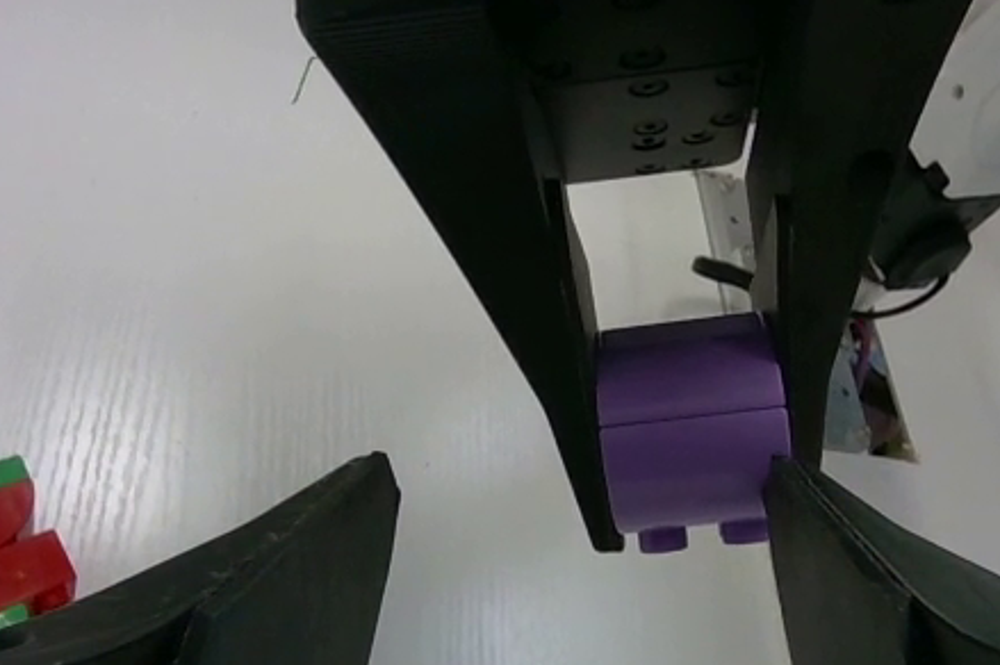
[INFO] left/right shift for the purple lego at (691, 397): right by 2 cm
